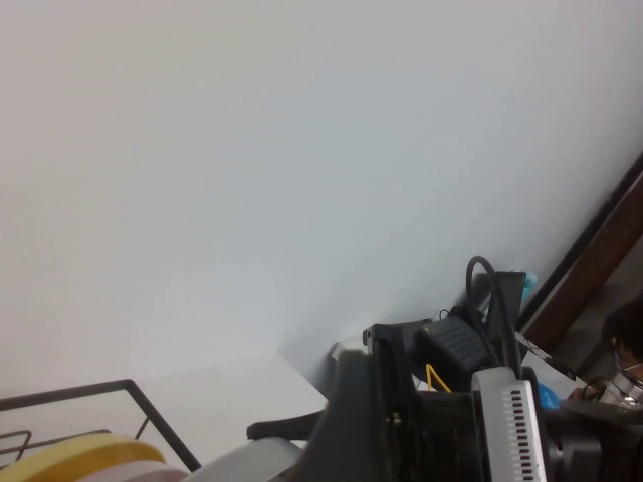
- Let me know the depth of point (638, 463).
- It's roughly 37.0 cm from the lens.
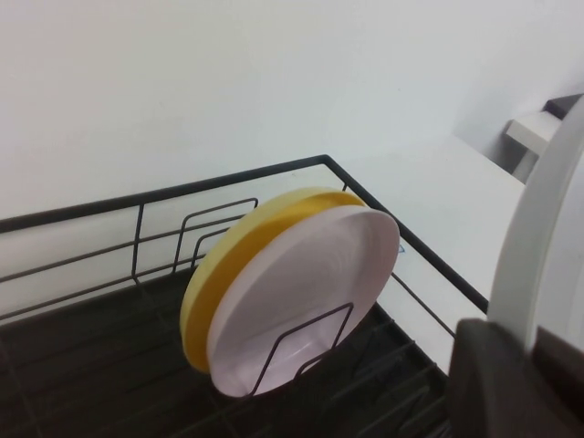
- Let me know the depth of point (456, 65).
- It's roughly 80.3 cm from the lens.
